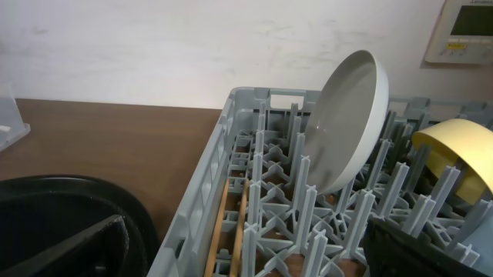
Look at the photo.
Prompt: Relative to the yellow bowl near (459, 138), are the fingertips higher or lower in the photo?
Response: The fingertips are lower in the photo.

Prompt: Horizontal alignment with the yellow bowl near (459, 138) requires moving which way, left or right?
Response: Right, judging by the image.

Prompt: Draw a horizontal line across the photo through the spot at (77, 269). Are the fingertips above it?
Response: Yes.

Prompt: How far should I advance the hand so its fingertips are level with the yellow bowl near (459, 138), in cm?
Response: 19.0 centimetres forward.

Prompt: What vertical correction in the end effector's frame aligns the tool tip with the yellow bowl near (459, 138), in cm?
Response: Go 4.9 centimetres down.

